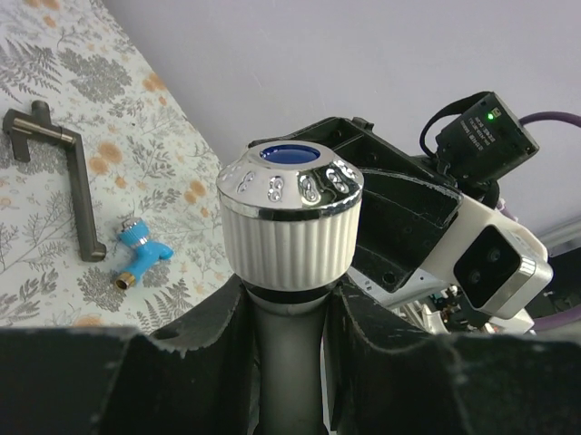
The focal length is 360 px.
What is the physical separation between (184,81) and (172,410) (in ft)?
2.865

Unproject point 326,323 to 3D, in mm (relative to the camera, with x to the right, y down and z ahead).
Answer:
(10, 36, 122)

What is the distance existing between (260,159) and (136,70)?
2.496 feet

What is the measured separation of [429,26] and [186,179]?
55.5 centimetres

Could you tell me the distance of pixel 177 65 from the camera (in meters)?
0.806

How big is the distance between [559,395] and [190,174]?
721mm

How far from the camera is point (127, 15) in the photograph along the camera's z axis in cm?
78.1

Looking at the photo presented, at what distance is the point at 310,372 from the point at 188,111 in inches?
31.63

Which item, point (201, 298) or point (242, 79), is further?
point (242, 79)

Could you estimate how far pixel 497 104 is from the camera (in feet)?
0.836

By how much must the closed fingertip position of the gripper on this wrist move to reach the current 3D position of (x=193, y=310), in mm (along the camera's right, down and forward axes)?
(-25, 5, -56)

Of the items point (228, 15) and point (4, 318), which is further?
point (228, 15)

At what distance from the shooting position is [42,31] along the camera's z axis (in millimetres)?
560

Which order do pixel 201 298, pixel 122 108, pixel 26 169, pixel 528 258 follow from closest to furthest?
pixel 528 258, pixel 26 169, pixel 201 298, pixel 122 108

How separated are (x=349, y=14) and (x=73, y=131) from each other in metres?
0.543

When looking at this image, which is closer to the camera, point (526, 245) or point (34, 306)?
point (526, 245)

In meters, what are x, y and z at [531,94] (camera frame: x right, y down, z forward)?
(0.466, -0.245, 0.695)

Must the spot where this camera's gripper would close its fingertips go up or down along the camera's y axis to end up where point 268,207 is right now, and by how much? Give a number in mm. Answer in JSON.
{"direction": "up", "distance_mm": 22}

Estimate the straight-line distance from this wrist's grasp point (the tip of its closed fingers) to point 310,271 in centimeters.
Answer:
6.1

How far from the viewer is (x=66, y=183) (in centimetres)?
47.2

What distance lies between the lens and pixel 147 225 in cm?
55.3

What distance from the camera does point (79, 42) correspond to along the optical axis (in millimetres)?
618

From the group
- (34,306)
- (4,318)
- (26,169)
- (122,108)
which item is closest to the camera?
(4,318)

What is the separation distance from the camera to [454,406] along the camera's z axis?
0.042 meters

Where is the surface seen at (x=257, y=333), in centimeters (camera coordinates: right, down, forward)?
(-1.2, 3.5, 10.8)

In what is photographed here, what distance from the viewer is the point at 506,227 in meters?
0.216

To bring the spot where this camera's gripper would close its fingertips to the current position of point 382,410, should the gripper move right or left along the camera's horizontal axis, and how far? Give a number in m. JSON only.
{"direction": "right", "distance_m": 0.018}
